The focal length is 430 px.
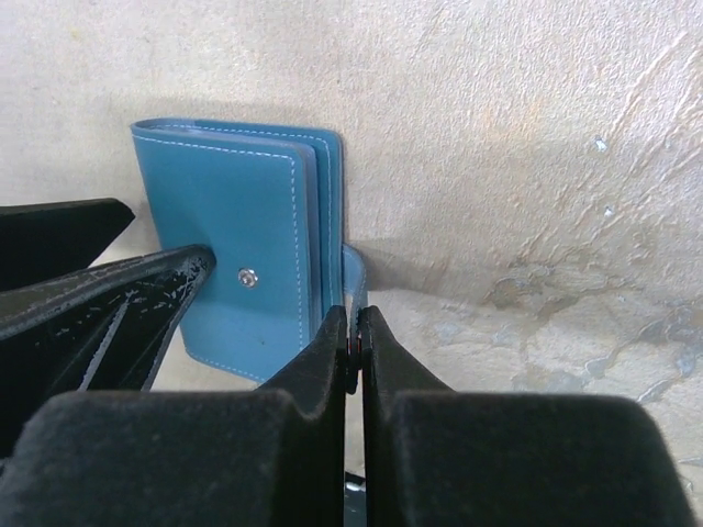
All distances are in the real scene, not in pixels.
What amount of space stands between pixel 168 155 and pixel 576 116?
13.0 centimetres

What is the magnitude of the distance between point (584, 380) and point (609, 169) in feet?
0.248

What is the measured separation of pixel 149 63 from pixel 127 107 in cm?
2.3

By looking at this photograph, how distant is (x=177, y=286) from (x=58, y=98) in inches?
4.17

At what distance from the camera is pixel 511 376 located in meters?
0.163

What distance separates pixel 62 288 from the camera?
11.8cm

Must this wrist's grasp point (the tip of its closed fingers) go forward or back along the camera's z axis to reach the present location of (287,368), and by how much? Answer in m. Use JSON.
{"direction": "back", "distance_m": 0.058}

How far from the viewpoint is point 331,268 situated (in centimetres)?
15.9

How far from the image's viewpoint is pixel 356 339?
114 millimetres

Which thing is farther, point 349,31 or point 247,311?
point 247,311

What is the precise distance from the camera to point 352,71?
132 mm

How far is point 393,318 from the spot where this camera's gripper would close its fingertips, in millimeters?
26

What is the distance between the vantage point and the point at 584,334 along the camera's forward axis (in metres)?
0.144

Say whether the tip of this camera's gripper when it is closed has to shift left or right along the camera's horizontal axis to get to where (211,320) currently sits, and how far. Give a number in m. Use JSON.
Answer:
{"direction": "left", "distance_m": 0.061}

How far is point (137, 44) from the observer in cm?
15.5

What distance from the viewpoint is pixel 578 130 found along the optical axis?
0.384 feet

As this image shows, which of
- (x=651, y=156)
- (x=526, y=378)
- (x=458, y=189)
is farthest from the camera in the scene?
(x=526, y=378)

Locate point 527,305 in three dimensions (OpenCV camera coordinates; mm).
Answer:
(58, 12, 147)

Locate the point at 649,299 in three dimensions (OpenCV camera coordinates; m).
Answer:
(0.089, 0.009, 0.131)

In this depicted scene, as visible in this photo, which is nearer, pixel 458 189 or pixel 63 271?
pixel 458 189

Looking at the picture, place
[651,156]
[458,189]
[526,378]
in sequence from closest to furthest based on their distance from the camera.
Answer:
1. [651,156]
2. [458,189]
3. [526,378]

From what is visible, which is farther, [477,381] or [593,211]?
[477,381]

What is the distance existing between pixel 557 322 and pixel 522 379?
1.14 inches

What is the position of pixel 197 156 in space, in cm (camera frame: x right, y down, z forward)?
(-5.5, -3.8, 14.5)

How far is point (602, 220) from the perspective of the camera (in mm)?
125

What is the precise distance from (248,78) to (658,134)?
124mm

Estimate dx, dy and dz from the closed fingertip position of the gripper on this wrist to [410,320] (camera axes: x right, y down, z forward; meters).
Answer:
(0.021, 0.004, 0.018)
